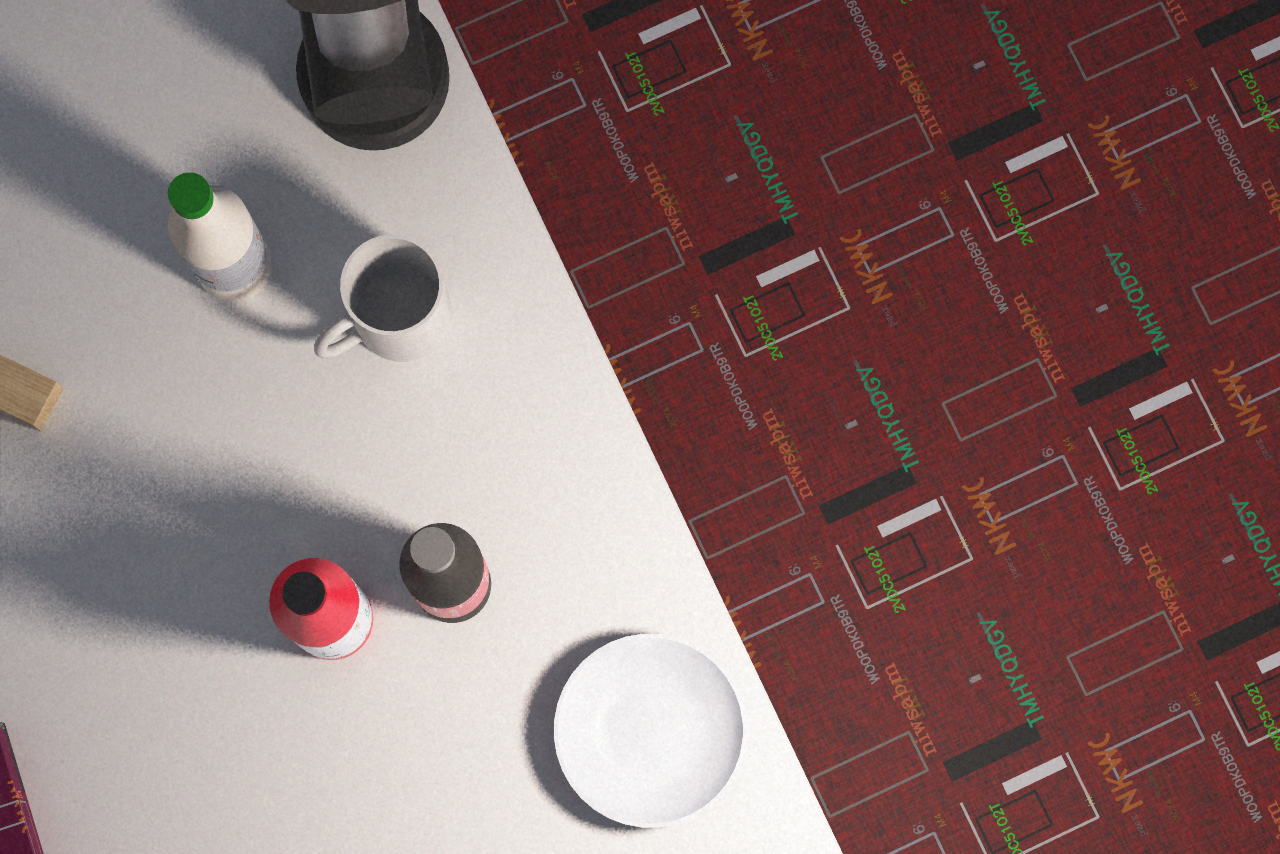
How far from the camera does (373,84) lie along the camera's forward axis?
2.087m

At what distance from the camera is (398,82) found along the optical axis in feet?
6.868

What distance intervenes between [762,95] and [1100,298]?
1.312ft

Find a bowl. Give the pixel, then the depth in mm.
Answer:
[650,730], 2143 mm

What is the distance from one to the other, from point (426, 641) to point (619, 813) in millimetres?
201

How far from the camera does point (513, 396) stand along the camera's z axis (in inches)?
86.16

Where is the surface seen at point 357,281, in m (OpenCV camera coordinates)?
(-0.217, -0.112, 2.156)

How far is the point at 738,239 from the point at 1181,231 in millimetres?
449

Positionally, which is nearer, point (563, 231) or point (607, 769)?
point (607, 769)

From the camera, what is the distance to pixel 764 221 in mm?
2839

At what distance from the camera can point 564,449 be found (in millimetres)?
2182

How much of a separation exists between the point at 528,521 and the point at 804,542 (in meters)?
0.663

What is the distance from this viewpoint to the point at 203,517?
7.126ft

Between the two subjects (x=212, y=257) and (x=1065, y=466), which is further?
(x=1065, y=466)

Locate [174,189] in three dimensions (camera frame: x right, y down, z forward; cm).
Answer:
(-32.8, -16.8, 197.7)

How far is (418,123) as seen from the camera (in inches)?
86.26

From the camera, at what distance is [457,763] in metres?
2.142

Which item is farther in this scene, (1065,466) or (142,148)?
(1065,466)
